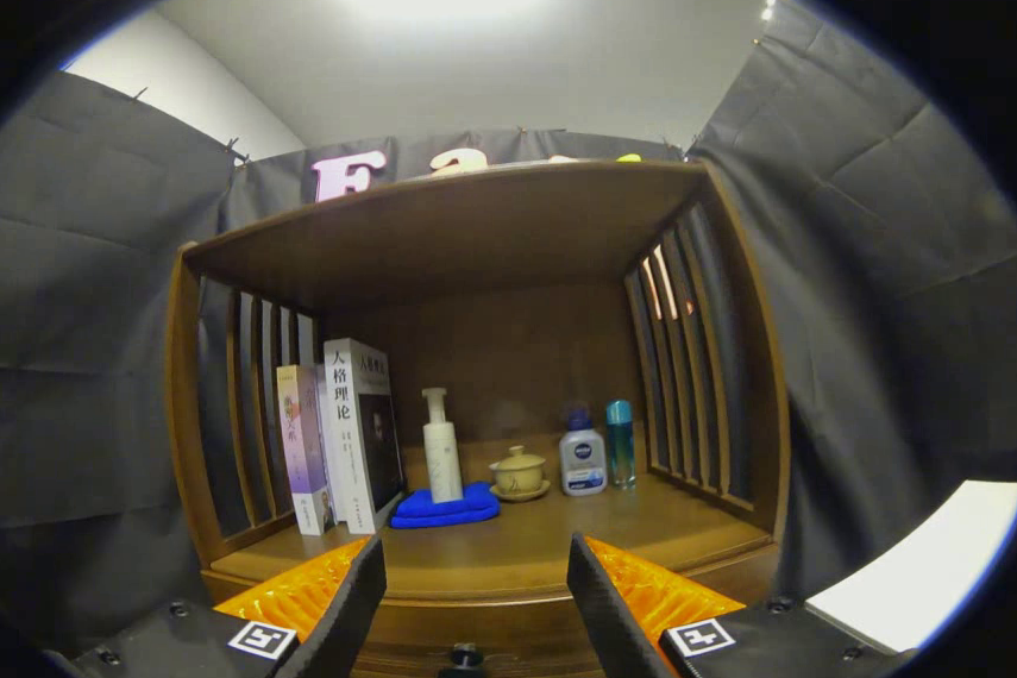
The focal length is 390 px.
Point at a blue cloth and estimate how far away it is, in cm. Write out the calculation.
Pixel: (418, 513)
Edges: (393, 513), (496, 499)
Apparent span = sqrt((496 - 393)**2 + (513 - 499)**2) = 104 px
True span ~ 12.6 cm
Depth = focal length * true span / apparent span = 390 * 12.6 / 104 = 47.2 cm
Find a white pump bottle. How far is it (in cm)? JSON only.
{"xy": [444, 471], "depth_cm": 50.3}
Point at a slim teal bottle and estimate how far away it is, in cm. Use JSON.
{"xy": [619, 412], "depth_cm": 50.3}
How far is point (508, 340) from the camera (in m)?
0.614
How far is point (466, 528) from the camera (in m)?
0.422
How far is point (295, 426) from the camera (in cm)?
41.5
